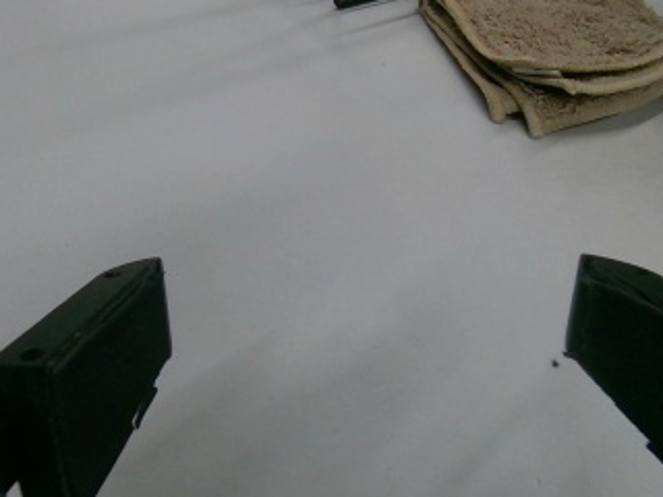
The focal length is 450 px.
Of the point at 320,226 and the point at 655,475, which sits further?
the point at 320,226

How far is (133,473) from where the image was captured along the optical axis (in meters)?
0.107

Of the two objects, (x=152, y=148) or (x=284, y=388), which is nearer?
(x=284, y=388)

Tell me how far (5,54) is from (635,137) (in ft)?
0.983

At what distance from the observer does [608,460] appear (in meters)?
0.122

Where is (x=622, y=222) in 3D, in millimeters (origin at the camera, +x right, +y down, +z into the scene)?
(115, -10, 179)

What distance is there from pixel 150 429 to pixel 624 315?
0.109m

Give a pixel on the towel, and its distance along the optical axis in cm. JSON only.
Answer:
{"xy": [566, 52], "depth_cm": 22.5}

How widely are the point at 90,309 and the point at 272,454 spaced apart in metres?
0.065

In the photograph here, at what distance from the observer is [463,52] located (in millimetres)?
239

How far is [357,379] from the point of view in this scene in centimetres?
12.8

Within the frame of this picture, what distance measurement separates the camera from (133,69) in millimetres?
208

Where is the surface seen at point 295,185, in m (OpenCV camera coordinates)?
(-0.014, -0.024, 0.173)

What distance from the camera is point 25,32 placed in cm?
21.7

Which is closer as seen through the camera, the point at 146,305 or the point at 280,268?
the point at 146,305

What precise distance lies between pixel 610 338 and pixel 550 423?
57 millimetres

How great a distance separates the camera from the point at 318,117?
200 mm

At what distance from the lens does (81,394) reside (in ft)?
0.203
